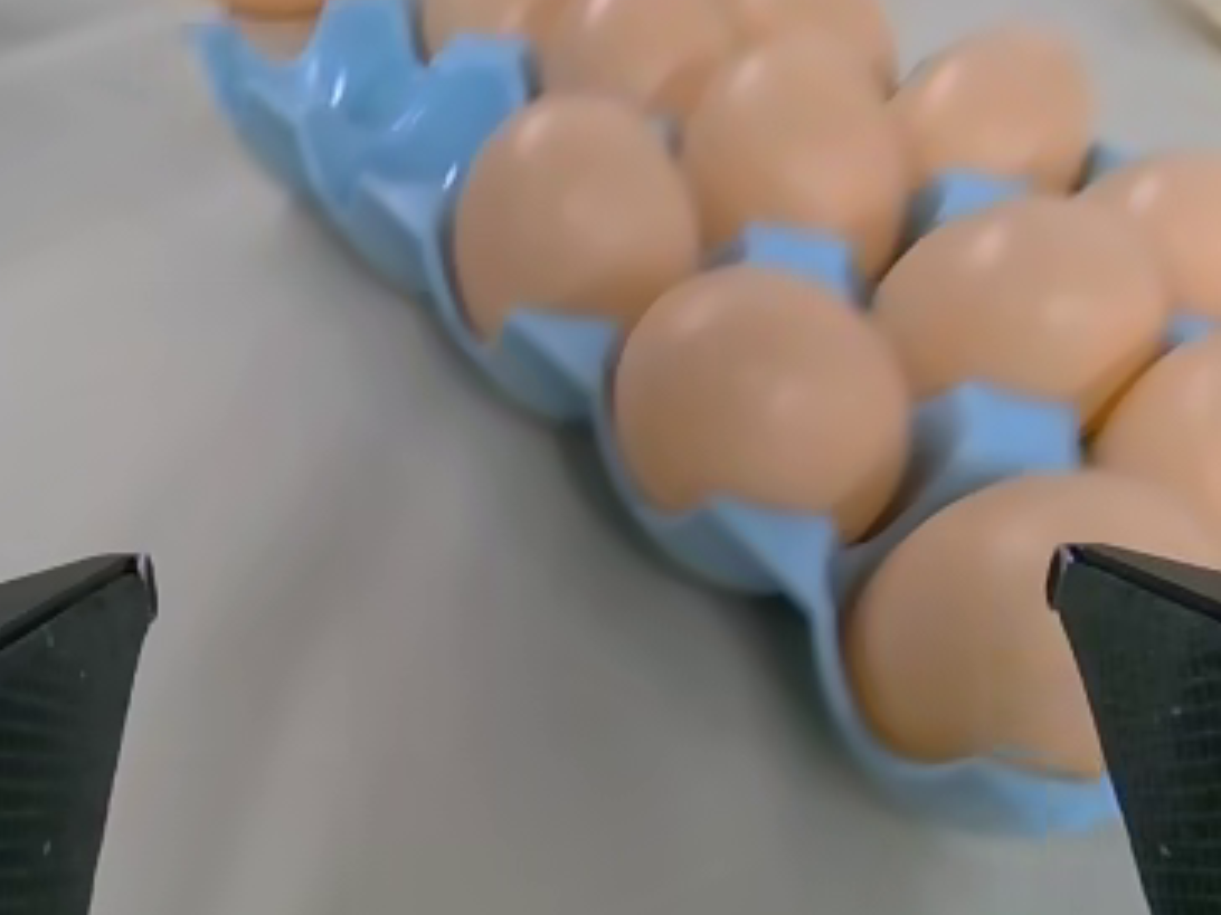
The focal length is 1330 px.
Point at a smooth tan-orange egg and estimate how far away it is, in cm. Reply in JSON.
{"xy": [977, 581], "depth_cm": 16.7}
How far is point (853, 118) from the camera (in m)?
0.239
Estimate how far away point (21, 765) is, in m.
0.077
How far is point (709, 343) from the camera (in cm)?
18.7
